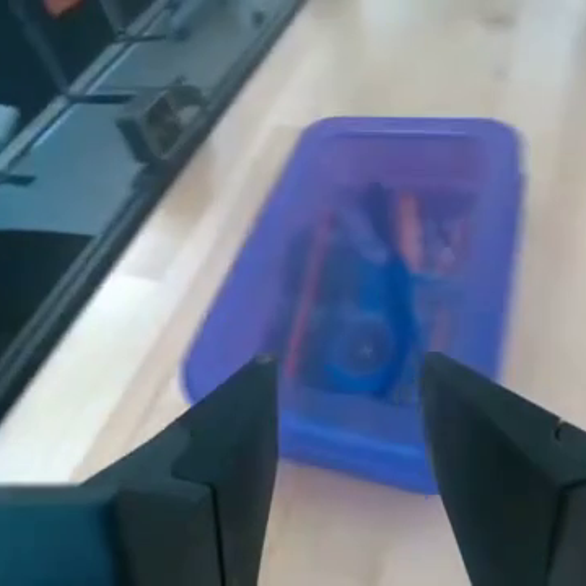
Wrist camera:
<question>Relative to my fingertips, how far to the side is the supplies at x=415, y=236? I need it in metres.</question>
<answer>0.063 right</answer>
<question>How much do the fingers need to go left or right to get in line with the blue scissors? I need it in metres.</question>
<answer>0.027 right</answer>
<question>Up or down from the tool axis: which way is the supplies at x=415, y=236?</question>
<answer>down</answer>
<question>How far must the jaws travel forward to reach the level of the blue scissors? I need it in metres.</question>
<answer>0.168</answer>
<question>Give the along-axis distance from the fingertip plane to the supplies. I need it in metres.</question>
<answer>0.217</answer>
